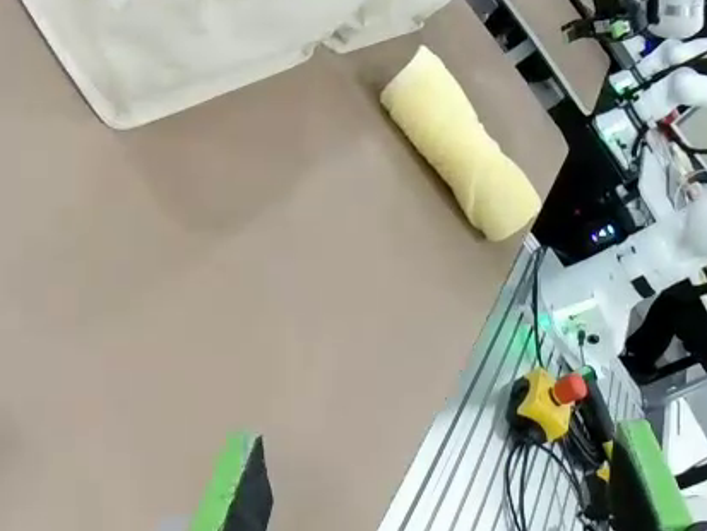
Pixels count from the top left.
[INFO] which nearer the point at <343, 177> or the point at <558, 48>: The point at <343, 177>.
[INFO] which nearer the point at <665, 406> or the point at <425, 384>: The point at <425, 384>.
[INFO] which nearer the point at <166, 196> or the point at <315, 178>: The point at <166, 196>.
